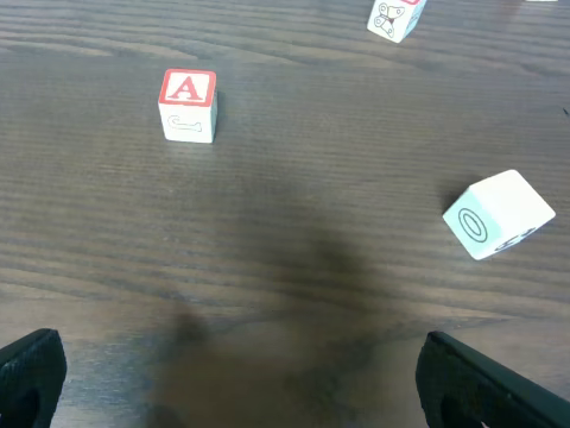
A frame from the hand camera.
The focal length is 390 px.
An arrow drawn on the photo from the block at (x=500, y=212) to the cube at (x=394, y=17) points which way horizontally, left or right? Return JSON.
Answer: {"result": "left"}
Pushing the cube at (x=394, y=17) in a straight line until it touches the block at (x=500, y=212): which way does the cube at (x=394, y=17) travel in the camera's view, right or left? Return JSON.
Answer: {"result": "right"}
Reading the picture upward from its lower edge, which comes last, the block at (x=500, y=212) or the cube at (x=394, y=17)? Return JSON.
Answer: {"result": "the cube"}
